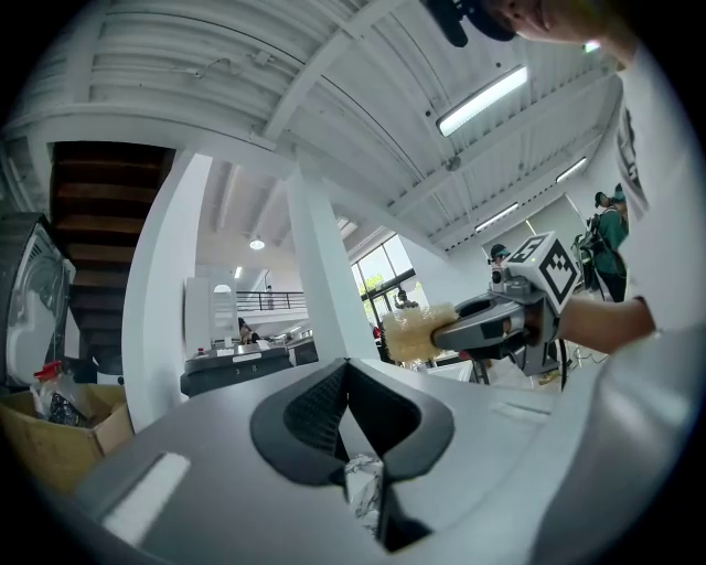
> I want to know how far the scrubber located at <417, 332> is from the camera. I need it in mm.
175 millimeters
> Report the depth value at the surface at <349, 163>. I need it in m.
1.597 meters
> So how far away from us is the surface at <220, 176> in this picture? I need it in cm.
238.0 centimeters
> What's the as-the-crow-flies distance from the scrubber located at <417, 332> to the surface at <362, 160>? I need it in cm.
197.3 centimeters
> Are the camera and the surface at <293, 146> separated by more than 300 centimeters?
no
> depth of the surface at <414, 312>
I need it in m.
0.178 meters
